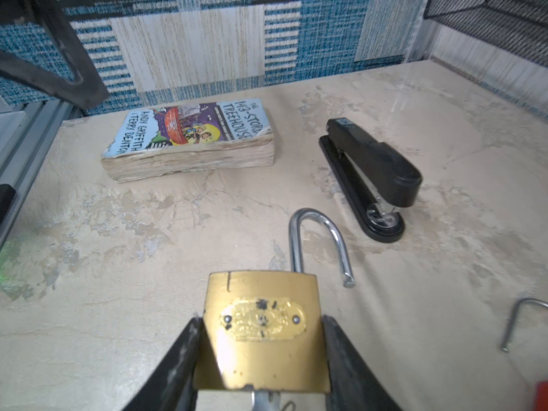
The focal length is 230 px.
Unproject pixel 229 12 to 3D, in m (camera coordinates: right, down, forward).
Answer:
(-0.078, -0.311, 0.390)

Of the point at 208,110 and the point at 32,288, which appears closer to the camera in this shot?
the point at 32,288

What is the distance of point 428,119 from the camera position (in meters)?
0.358

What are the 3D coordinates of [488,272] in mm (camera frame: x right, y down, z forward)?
(185, 54, 211)

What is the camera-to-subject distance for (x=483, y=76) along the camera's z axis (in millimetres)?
453

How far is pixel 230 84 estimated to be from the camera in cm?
47.2

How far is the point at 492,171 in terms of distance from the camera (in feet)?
0.951

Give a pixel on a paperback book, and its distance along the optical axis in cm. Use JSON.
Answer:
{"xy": [193, 139], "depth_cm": 27.6}

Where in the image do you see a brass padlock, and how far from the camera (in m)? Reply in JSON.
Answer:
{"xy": [262, 331], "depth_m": 0.083}

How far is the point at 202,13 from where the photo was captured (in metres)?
0.378

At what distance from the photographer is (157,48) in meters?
0.390

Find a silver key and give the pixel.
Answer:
(262, 400)

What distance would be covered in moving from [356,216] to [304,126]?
162 millimetres

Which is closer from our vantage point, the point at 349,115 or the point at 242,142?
the point at 242,142

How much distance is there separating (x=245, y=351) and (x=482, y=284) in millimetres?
223

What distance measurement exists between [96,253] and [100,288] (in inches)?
1.46

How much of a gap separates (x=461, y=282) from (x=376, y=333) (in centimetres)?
9.1

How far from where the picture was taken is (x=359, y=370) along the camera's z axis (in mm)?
64

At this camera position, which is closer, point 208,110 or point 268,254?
point 268,254

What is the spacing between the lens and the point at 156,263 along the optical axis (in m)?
0.209
